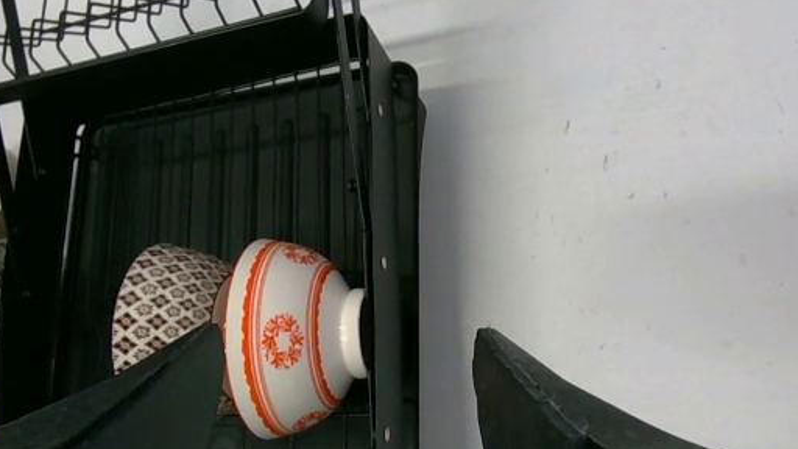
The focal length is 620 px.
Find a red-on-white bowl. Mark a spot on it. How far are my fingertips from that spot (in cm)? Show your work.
Where the fingertips would meet: at (343, 341), depth ≈ 14.9 cm
Red-on-white bowl: at (293, 311), depth ≈ 31.0 cm
Ahead = object depth − fingertip depth = 31.0 − 14.9 = 16.1 cm
Right of the fingertips ≈ -3.1 cm
Down from the fingertips ≈ 0.5 cm
Straight-line distance = √(ahead² + right² + down²) = √(16.1² + (-3.1)² + 0.5²) = 16.4 cm
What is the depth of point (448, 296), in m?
0.424
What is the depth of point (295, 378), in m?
0.307
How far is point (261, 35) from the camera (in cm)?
35.9
